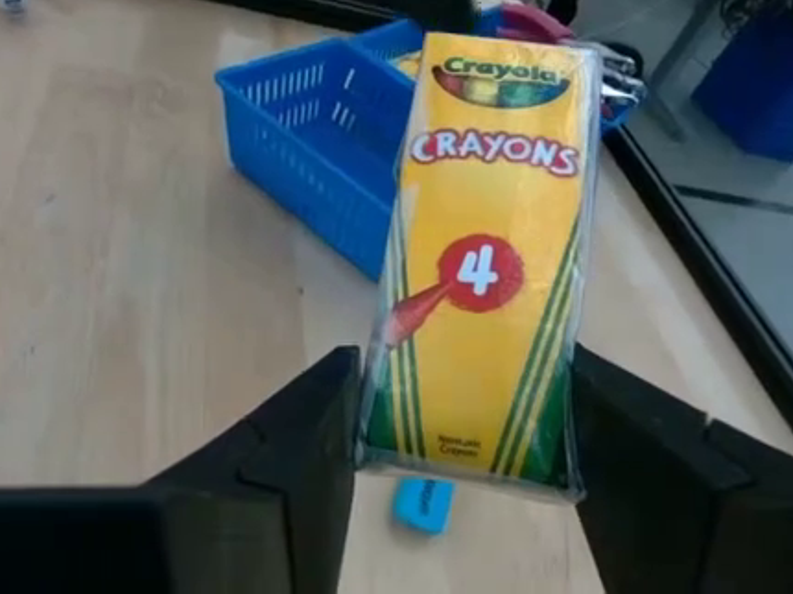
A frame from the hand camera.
> How wide does the yellow crayon box @ column 463, row 408 measure?
3.4 centimeters.
> How far from the camera would you say the blue eraser is?
24.9 centimeters.
> Estimate the camera's range to the yellow crayon box @ column 463, row 408.
9.3 centimeters.
